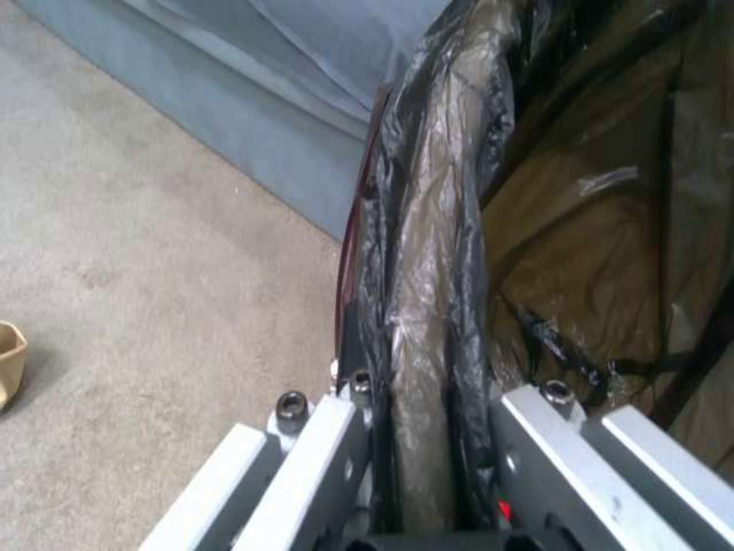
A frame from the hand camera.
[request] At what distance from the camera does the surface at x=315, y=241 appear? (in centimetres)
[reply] It's about 64.4 cm away.
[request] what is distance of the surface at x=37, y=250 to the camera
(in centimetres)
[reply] Approximately 55.9 cm.
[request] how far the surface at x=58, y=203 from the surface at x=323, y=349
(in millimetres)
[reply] About 495 mm apart.
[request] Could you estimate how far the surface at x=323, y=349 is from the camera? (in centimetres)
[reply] Roughly 52.4 cm.
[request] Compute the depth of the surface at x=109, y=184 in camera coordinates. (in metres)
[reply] I'd estimate 0.662 m.
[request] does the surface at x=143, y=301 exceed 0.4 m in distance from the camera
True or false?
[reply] True
